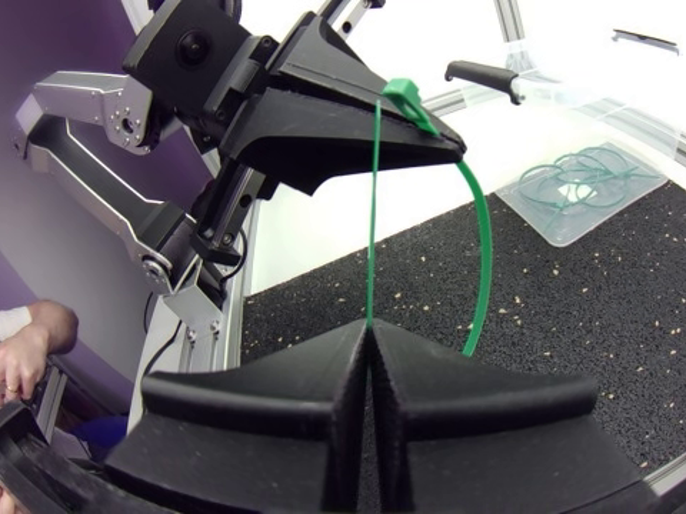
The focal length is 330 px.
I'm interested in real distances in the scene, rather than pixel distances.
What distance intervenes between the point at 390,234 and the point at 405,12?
1.659 ft

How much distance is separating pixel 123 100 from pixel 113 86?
21mm

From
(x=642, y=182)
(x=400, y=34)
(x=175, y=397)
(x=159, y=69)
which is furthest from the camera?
(x=400, y=34)

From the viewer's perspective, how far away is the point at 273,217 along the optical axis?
59.1 centimetres

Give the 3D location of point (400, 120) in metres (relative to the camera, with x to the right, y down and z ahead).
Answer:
(0.018, -0.043, 0.096)

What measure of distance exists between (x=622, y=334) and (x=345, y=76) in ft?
0.898

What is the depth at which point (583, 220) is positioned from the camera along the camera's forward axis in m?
0.280

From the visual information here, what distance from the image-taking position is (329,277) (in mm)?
391

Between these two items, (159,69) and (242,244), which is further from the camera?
(242,244)

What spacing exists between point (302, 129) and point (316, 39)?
41 millimetres

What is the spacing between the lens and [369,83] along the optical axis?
0.319 ft

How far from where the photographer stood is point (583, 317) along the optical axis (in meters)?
0.217

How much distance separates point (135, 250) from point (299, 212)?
0.312 meters

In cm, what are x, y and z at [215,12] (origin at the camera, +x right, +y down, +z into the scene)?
(-5.9, -10.5, 10.4)

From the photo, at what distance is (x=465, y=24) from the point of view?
558mm

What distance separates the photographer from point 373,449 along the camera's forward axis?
0.221 meters

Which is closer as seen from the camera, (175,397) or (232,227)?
(175,397)

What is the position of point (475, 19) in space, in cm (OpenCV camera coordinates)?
(29.0, -54.3, 54.9)

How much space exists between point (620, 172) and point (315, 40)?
1.351ft

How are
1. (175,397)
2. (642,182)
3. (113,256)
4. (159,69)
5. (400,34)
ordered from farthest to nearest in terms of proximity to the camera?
(113,256), (400,34), (642,182), (159,69), (175,397)

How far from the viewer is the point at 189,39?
104 mm

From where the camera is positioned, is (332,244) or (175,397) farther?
(332,244)

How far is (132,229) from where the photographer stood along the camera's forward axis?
0.299 metres
